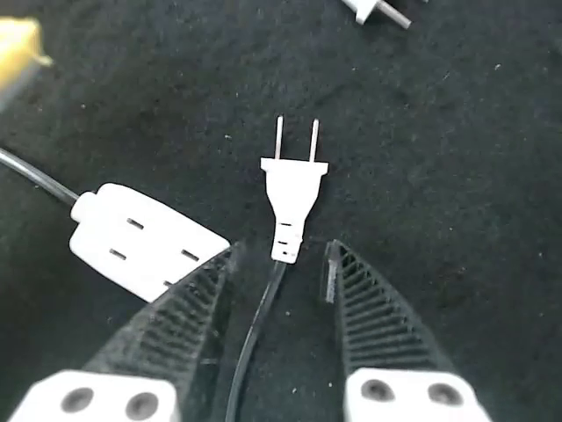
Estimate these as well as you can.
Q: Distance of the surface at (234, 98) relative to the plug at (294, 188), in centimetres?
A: 4.2cm
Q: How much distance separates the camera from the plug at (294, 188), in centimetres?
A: 14.6cm
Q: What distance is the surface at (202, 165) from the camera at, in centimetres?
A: 15.2cm
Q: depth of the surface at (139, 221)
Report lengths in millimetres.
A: 140mm
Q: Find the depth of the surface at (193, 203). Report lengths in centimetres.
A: 15.2cm
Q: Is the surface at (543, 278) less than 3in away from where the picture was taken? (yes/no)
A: No
